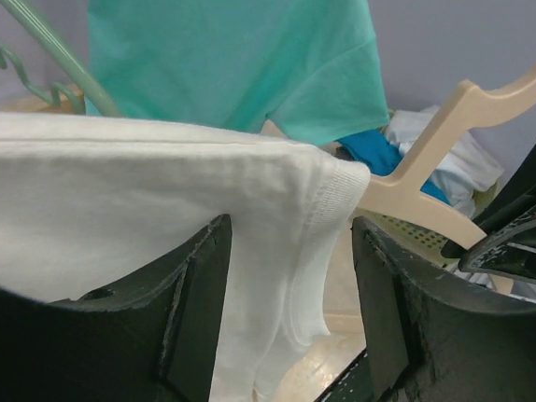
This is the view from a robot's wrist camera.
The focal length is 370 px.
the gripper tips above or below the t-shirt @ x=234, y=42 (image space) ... below
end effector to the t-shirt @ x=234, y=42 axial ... 33 centimetres
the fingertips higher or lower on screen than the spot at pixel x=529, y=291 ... higher
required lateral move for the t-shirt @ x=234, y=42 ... left
